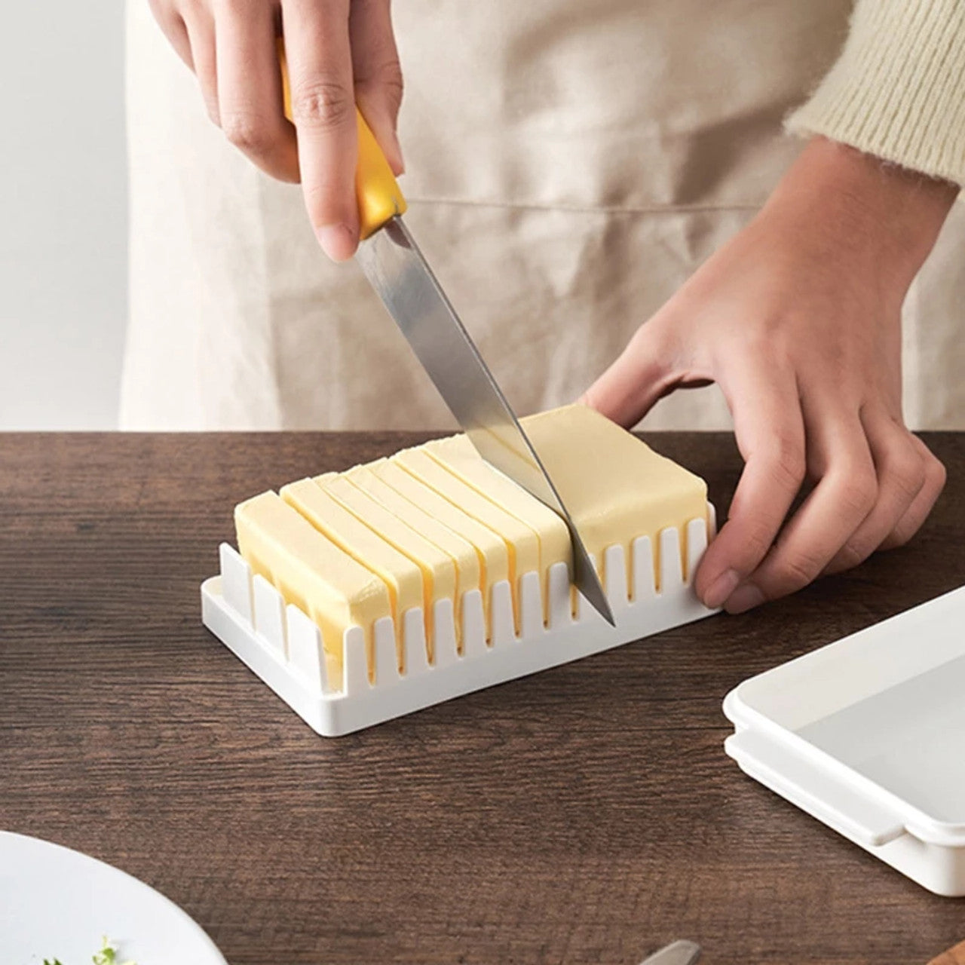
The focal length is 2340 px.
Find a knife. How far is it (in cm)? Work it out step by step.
Location: (448, 345)
Edges: (279, 41), (612, 626)
Apparent span = √((612 − 279)² + (626 − 41)²) = 673 px
Physical span ≈ 20.6 cm
Depth = focal length × physical span / apparent span = 2340 × 20.6 / 673 = 71.6 cm
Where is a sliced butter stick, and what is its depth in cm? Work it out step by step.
Location: (312, 573)
Edges: (244, 502), (372, 666)
Apparent span = √((372 − 244)² + (666 − 502)²) = 208 px
Physical span ≈ 6.1 cm
Depth = focal length × physical span / apparent span = 2340 × 6.1 / 208 = 68.6 cm
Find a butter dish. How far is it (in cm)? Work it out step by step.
Location: (451, 661)
Edges: (243, 661), (695, 595)
Apparent span = √((695 − 243)² + (661 − 595)²) = 457 px
Physical span ≈ 13.6 cm
Depth = focal length × physical span / apparent span = 2340 × 13.6 / 457 = 69.6 cm
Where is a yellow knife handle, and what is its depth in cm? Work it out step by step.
Location: (367, 171)
Edges: (280, 40), (392, 217)
Apparent span = √((392 − 280)² + (217 − 40)²) = 209 px
Physical span ≈ 6.3 cm
Depth = focal length × physical span / apparent span = 2340 × 6.3 / 209 = 70.5 cm
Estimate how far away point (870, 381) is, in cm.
78.7
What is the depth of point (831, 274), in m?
0.816
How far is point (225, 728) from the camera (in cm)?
67.5
